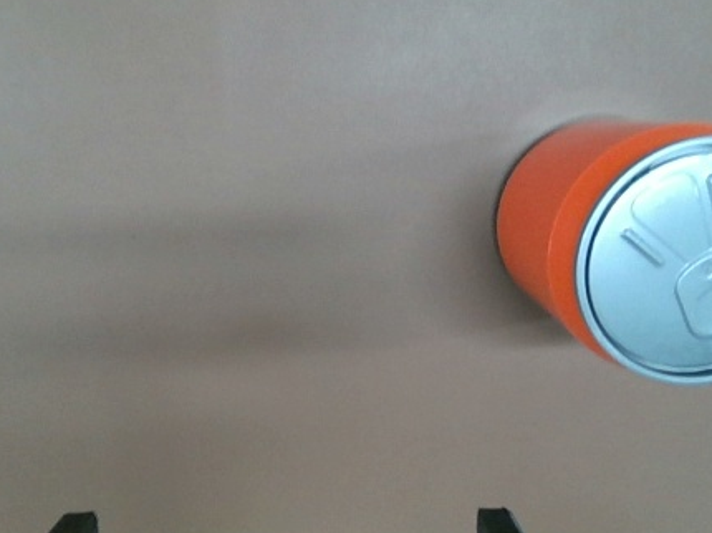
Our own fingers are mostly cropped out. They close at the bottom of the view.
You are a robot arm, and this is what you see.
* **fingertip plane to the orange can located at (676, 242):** 0.25m
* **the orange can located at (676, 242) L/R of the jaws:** right
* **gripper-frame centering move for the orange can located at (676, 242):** right by 0.23m; up by 0.06m
